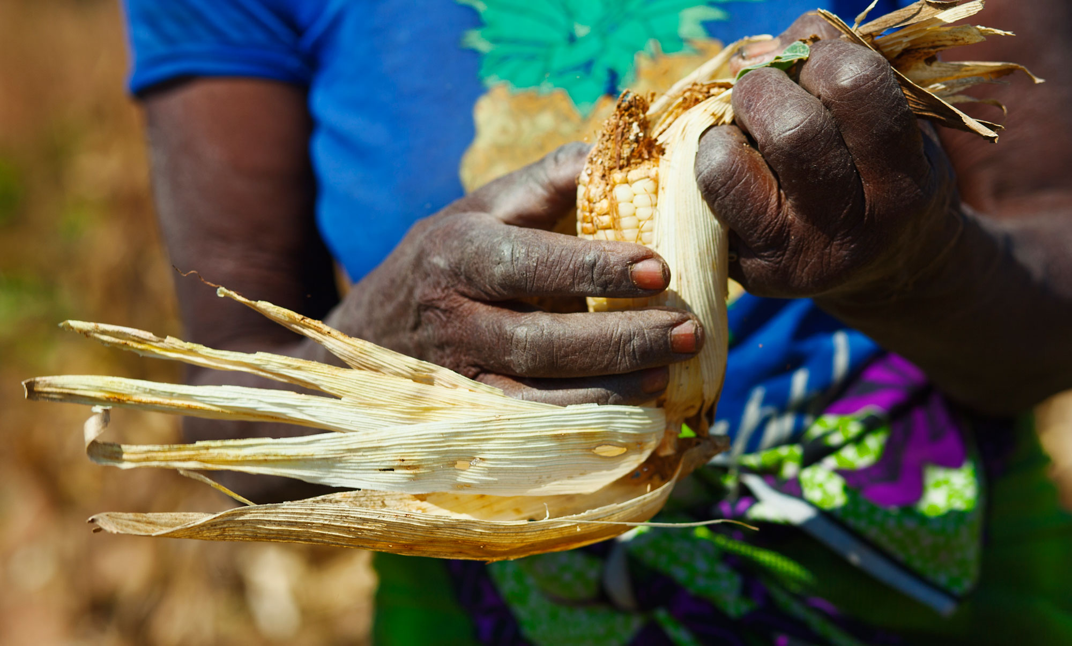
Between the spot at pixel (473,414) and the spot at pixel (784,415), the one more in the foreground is the spot at pixel (473,414).
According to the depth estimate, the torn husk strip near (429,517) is 10.6in from the camera.
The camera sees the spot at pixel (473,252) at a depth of 10.3in.
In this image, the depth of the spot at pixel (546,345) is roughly 10.1in.
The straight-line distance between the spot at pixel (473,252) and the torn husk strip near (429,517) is 3.3in.
